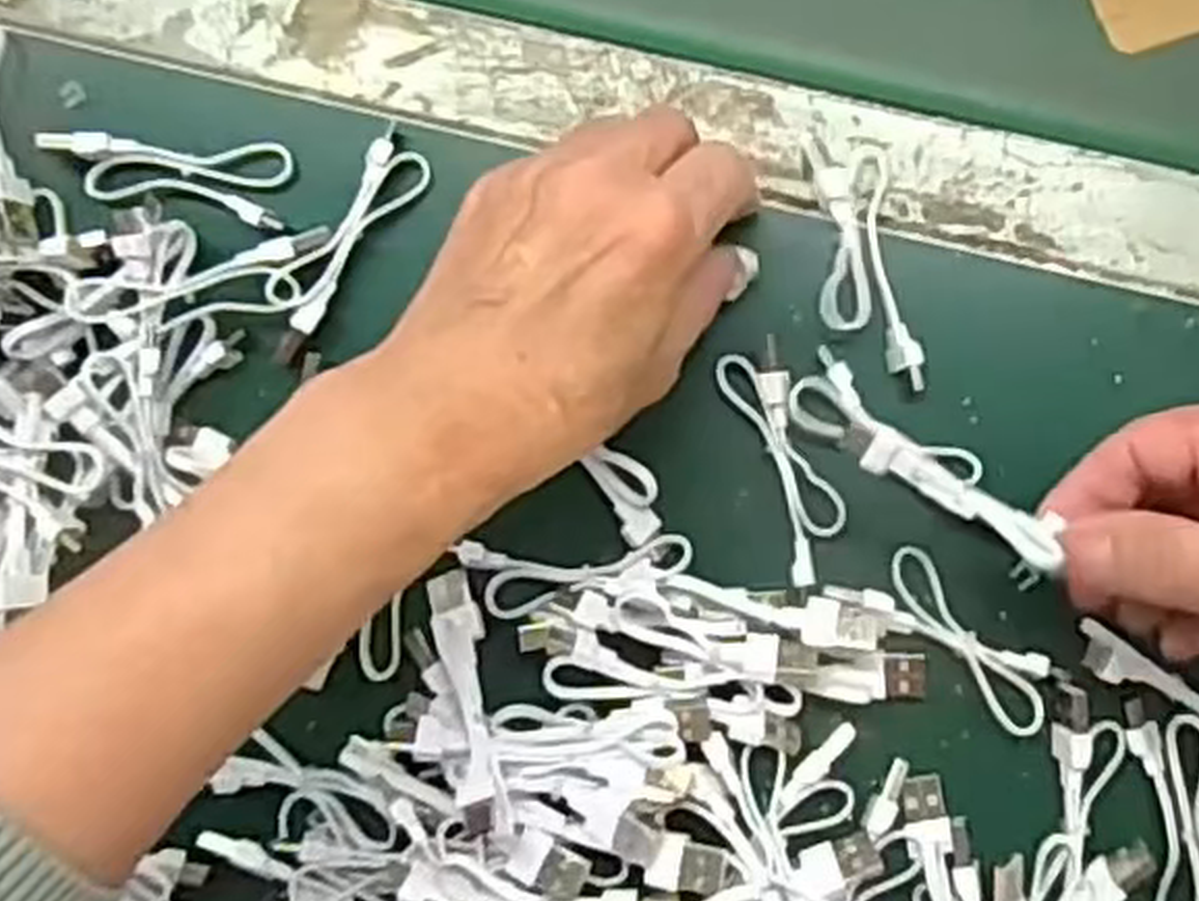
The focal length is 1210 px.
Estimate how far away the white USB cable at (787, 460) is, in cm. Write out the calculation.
Edges: (731, 353), (817, 586)
True size: about 7.7 cm
Size in pixels = sqrt((817 - 731)^2 + (586 - 353)^2) = 248 px
Distance = focal length * true size / size in pixels = 1210 * 7.7 / 248 = 37.6 cm
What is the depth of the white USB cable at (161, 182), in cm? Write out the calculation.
Edges: (40, 150), (297, 167)
True size: about 8.2 cm
Size in pixels = sqrt((297 - 40)^2 + (167 - 150)^2) = 258 px
Distance = focal length * true size / size in pixels = 1210 * 8.2 / 258 = 38.5 cm
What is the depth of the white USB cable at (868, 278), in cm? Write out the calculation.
Edges: (860, 150), (914, 396)
True size: about 8.1 cm
Size in pixels = sqrt((914 - 860)^2 + (396 - 150)^2) = 252 px
Distance = focal length * true size / size in pixels = 1210 * 8.1 / 252 = 38.9 cm
